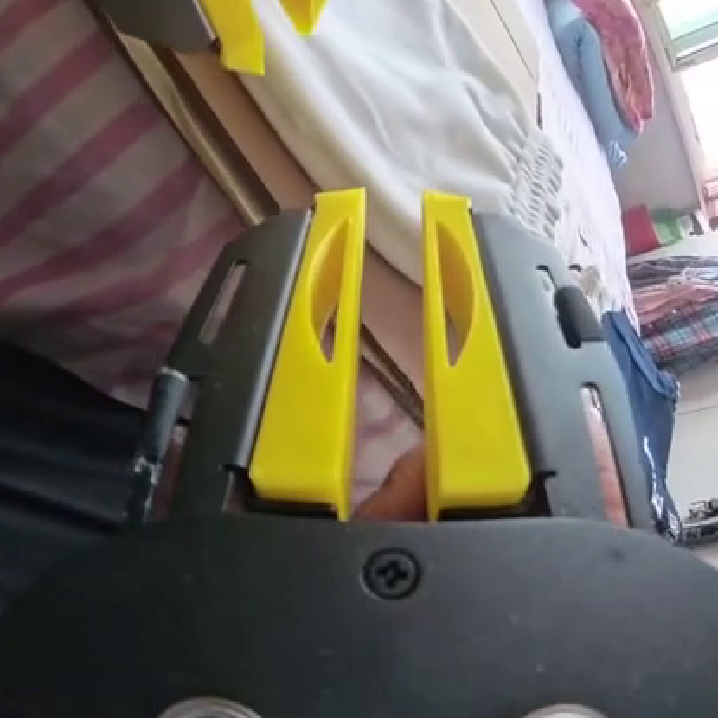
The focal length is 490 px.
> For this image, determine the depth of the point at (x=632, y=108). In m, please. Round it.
about 2.12 metres
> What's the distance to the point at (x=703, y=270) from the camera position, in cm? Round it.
about 237 centimetres
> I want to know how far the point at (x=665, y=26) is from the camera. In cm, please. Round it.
about 230 centimetres
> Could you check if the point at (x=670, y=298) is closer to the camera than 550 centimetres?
yes
